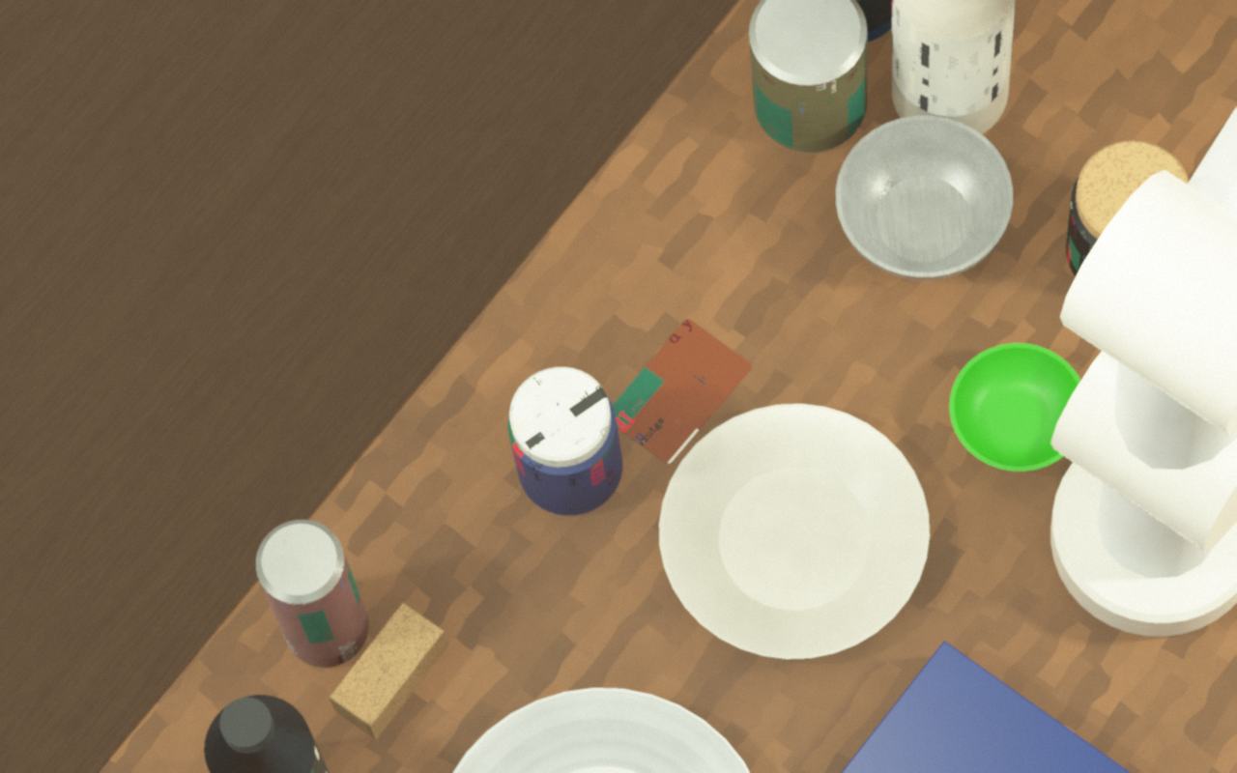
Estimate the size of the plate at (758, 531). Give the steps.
Real size ≈ 16.7 cm
Edges: (659, 531), (929, 531)
Size in pixels = 929 - 659 = 270 px
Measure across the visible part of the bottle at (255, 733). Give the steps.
Real size ≈ 6.1 cm
Edges: (207, 733), (311, 733)
Size in pixels = 311 - 207 = 104 px
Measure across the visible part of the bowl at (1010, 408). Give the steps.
Real size ≈ 8.1 cm
Edges: (997, 466), (1026, 343)
Size in pixels = √((1026 - 997)² + (466 - 343)²) = 126 px
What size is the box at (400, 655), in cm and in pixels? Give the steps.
Real size ≈ 7.9 cm
Edges: (350, 721), (428, 620)
Size in pixels = √((428 - 350)² + (721 - 620)²) = 128 px
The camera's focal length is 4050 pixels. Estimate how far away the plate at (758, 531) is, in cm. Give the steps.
Depth = focal length · real size / size in pixels = 4050 · 16.7 / 270 = 250.5 cm
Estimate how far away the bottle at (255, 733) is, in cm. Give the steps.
Depth = focal length · real size / size in pixels = 4050 · 6.1 / 104 = 237.5 cm
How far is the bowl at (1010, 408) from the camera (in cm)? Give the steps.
Depth = focal length · real size / size in pixels = 4050 · 8.1 / 126 = 260.4 cm
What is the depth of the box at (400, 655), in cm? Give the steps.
Depth = focal length · real size / size in pixels = 4050 · 7.9 / 128 = 250.0 cm
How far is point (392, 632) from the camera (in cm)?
249.4
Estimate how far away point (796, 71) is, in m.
2.529
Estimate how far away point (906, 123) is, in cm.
259.0
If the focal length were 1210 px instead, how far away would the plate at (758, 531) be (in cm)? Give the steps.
Depth = focal length · real size / size in pixels = 1210 · 16.7 / 270 = 74.8 cm
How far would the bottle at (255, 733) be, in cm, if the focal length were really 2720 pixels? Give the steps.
Depth = focal length · real size / size in pixels = 2720 · 6.1 / 104 = 159.5 cm
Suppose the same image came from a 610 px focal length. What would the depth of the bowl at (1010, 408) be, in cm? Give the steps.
Depth = focal length · real size / size in pixels = 610 · 8.1 / 126 = 39.2 cm
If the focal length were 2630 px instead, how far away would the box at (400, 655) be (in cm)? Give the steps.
Depth = focal length · real size / size in pixels = 2630 · 7.9 / 128 = 162.3 cm
